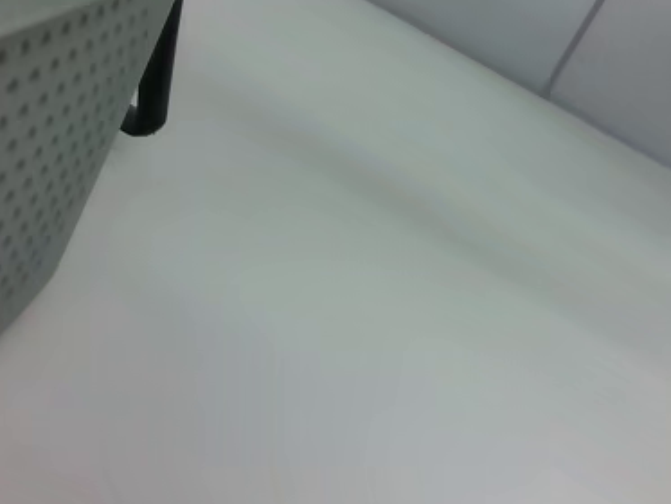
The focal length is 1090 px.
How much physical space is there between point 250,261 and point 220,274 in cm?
2.4

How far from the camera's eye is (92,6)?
26.9cm

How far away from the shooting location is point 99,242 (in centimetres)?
44.3

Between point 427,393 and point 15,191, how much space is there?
0.224 m

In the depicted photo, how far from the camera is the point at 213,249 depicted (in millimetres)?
478

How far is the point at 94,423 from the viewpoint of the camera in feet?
1.183

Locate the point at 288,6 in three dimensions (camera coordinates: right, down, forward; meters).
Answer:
(-0.034, -0.178, 0.788)

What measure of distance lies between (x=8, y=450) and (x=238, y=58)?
379mm

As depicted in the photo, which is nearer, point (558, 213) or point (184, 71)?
point (184, 71)

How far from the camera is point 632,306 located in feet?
2.058

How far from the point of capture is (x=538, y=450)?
0.466 metres

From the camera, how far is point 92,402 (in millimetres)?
368

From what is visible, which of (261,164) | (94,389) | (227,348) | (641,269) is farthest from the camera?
(641,269)

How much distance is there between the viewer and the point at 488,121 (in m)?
0.775

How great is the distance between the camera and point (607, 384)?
0.540m

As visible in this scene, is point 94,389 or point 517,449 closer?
point 94,389

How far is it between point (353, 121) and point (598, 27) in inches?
11.26

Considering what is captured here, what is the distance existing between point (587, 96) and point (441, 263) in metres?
0.369

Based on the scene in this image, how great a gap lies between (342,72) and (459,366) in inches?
11.58

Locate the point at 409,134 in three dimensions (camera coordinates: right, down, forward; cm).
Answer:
(4.6, -7.4, 68.9)

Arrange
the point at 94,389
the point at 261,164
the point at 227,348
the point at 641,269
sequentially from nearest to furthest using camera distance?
1. the point at 94,389
2. the point at 227,348
3. the point at 261,164
4. the point at 641,269

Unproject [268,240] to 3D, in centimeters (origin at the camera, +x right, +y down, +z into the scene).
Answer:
(-3.1, -0.5, 50.6)
